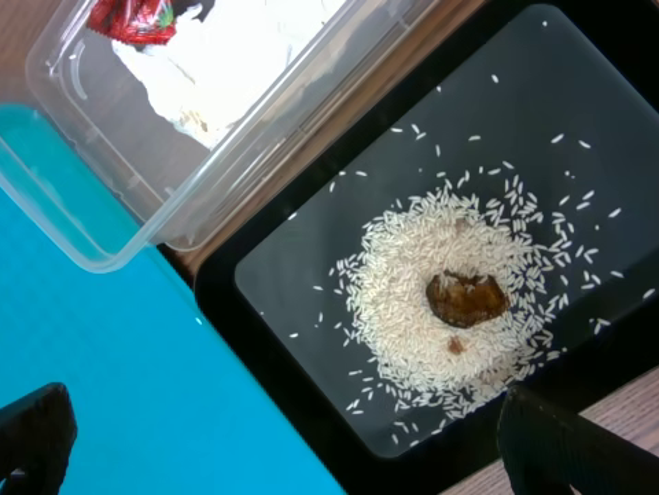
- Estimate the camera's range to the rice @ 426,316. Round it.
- 28 centimetres
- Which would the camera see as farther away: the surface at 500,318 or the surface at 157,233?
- the surface at 500,318
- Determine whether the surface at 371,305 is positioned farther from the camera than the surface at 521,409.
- yes
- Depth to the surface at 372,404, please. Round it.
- 29 centimetres
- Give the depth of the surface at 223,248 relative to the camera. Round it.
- 30 centimetres
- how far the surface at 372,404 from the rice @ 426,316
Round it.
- 7 centimetres
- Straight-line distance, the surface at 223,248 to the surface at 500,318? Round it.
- 18 centimetres
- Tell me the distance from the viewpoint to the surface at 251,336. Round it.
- 30 centimetres
